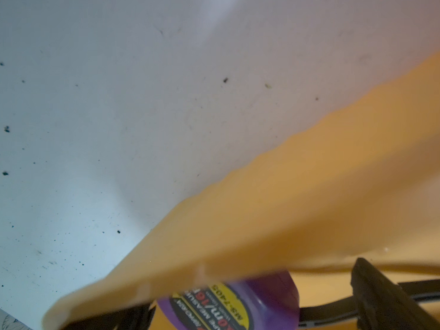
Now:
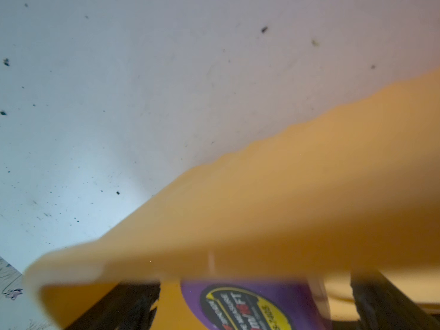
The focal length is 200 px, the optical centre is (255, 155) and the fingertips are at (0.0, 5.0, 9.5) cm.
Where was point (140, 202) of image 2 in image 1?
[140, 237]
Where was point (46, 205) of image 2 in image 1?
[51, 253]
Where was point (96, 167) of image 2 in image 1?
[96, 210]
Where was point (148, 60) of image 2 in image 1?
[134, 114]
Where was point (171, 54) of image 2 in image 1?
[152, 107]
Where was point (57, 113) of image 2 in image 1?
[56, 167]
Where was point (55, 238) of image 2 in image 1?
[61, 285]
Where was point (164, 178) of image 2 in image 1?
[160, 212]
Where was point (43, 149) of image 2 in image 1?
[45, 201]
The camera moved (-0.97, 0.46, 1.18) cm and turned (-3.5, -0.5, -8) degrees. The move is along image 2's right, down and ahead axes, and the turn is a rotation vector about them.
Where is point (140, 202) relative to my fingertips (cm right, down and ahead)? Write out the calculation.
In image 1: (140, 237)
Lens distortion: small
With the camera's turn undone = (140, 237) rotated by (3.5, 0.5, 8) degrees = (135, 207)
Parallax in x = 135 - 140 = -5 px, too small to triangulate
Estimated depth ~ 13.7 cm
Right of the camera ~ -7.9 cm
Down from the camera ~ 3.0 cm
Offset = (right, down, depth) - fingertips = (-7.9, 3.0, 13.7) - (0.0, 5.0, 9.5) = (-7.9, -2.0, 4.2) cm
Would the fingertips close on that exact spot? no
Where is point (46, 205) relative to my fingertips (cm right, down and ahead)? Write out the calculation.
In image 1: (51, 253)
Lens distortion: small
With the camera's turn undone = (51, 253) rotated by (3.5, 0.5, 8) degrees = (49, 210)
Parallax in y = 210 - 205 = 5 px, too small to triangulate
Estimated depth ~ 18.7 cm
Right of the camera ~ -19.7 cm
Down from the camera ~ 4.4 cm
Offset = (right, down, depth) - fingertips = (-19.7, 4.4, 18.7) - (0.0, 5.0, 9.5) = (-19.7, -0.6, 9.2) cm
Would the fingertips close on that exact spot? no
